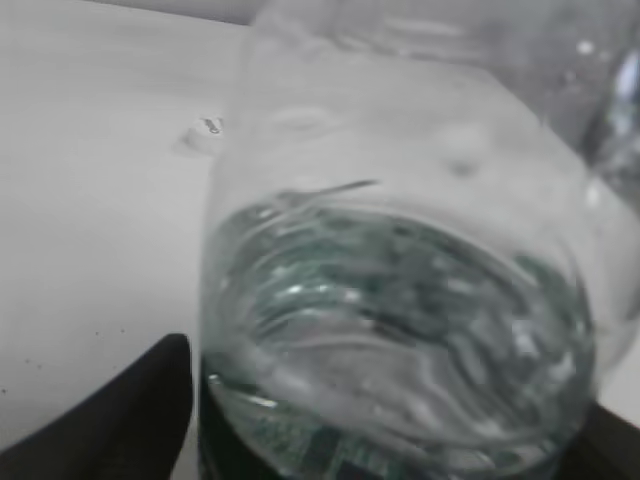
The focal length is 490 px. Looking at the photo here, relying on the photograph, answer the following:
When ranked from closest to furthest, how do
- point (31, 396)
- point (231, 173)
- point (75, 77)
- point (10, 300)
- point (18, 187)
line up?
point (31, 396) < point (10, 300) < point (18, 187) < point (231, 173) < point (75, 77)

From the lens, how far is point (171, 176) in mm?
280

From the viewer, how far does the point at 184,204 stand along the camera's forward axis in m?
0.258

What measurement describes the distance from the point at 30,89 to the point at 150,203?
17.9 cm

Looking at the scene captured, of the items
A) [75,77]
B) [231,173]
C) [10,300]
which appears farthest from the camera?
[75,77]

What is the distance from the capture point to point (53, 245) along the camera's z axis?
217 millimetres

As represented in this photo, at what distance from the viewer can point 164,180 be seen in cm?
27.5

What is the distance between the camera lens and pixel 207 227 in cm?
24.7

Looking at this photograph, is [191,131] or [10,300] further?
[191,131]

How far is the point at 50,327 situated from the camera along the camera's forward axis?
0.589 ft

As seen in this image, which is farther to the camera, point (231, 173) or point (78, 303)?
point (231, 173)

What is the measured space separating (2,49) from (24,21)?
0.097 m

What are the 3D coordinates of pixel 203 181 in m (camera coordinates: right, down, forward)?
(-0.066, -0.024, 0.281)

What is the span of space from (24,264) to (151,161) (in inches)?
4.10

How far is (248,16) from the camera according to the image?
60.7 centimetres

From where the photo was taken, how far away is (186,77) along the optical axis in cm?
42.2

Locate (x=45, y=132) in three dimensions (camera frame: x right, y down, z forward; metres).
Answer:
(-0.168, -0.056, 0.304)

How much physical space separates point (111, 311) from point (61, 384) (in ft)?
0.114

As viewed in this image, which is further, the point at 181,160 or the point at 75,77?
the point at 75,77

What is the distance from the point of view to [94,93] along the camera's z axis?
36.7cm

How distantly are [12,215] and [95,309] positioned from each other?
8.0cm

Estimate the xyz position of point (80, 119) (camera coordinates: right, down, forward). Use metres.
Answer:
(-0.158, -0.069, 0.327)

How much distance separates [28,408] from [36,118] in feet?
0.749
